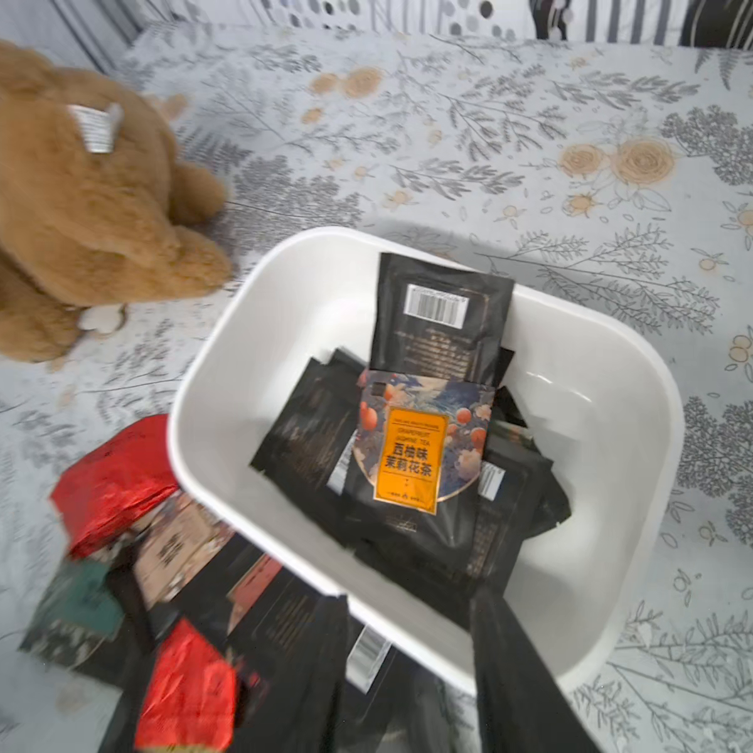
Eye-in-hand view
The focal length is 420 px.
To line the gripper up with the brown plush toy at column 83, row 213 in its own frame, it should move 21 centimetres to the left and 6 centimetres up.
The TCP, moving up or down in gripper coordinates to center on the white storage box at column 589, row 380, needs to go 2 centimetres down.
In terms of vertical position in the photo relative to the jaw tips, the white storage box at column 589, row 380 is further up.
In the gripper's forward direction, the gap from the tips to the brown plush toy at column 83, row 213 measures 21 centimetres.
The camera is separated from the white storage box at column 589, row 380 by 24 centimetres.
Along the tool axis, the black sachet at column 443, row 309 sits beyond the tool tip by 16 centimetres.
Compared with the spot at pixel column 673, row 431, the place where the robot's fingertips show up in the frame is lower.
